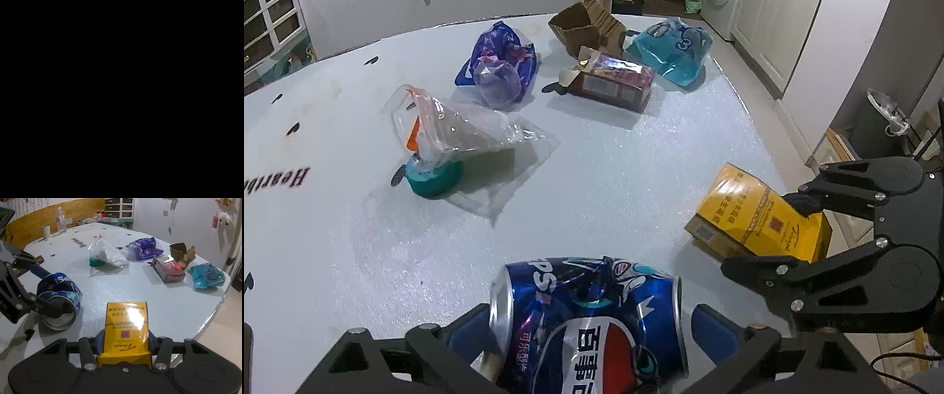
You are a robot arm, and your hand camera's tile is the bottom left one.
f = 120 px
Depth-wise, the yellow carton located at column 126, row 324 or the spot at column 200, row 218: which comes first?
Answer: the yellow carton located at column 126, row 324
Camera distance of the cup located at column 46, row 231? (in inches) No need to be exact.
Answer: 27 inches
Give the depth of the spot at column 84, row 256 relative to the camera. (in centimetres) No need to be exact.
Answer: 38 centimetres
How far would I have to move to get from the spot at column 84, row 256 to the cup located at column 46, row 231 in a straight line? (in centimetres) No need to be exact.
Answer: 64 centimetres
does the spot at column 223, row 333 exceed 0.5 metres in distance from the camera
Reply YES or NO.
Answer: YES
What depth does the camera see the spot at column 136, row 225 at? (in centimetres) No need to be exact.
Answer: 128 centimetres
